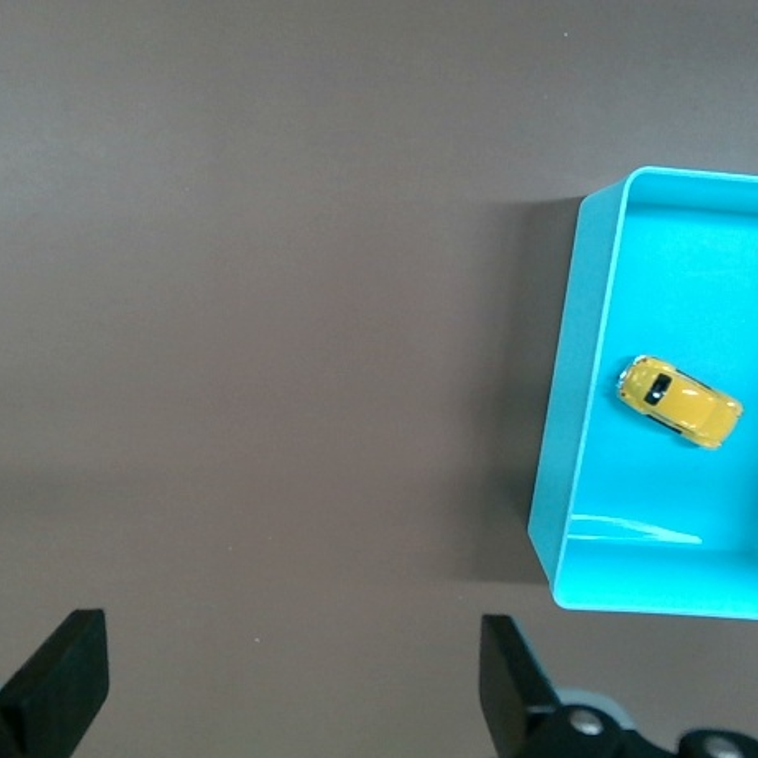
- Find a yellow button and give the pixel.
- I don't see a yellow button.
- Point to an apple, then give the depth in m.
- I can't see the apple here.
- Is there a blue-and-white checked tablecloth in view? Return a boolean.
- False
